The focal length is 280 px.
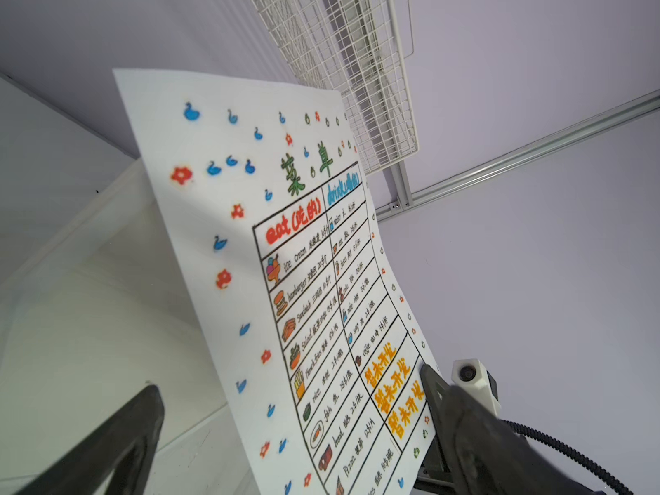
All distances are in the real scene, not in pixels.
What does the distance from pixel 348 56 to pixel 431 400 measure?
0.399 metres

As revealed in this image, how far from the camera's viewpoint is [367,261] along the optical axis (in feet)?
0.800

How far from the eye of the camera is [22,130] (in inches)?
11.21

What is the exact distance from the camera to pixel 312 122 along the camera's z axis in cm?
17.1

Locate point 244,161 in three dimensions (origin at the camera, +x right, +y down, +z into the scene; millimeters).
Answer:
(-37, -35, 118)

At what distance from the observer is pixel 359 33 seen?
1.159 ft

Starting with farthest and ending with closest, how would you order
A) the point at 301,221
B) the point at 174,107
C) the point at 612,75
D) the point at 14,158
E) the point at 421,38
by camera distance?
1. the point at 612,75
2. the point at 421,38
3. the point at 14,158
4. the point at 301,221
5. the point at 174,107

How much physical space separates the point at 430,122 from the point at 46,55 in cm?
59.4

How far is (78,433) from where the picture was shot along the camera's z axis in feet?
0.834

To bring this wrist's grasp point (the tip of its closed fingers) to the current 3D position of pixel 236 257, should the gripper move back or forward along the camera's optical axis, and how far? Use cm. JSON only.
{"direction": "forward", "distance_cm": 1.9}

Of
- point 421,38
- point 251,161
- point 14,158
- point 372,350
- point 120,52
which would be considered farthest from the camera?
point 421,38

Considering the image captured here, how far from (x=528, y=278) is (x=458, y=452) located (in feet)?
2.335

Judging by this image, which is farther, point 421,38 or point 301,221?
point 421,38

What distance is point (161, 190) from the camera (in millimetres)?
86

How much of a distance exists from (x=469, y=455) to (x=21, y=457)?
346 mm

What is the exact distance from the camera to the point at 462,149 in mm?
673

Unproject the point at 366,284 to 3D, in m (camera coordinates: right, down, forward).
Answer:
(0.029, 0.029, 0.239)

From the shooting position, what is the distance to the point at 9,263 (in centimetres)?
24.1

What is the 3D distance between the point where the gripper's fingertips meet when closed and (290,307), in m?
0.060

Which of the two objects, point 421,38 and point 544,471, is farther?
point 421,38

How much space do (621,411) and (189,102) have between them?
82.1 cm

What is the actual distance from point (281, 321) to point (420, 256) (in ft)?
2.231

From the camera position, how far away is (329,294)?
19.1 cm

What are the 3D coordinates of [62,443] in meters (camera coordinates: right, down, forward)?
(-0.251, 0.172, 0.241)

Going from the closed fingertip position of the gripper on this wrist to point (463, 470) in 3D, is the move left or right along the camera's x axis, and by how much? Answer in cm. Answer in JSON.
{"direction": "right", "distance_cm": 4.8}

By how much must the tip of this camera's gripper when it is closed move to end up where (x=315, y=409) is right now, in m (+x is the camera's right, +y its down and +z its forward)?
(-0.001, 0.044, 0.076)

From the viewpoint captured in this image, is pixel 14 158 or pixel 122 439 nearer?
pixel 122 439
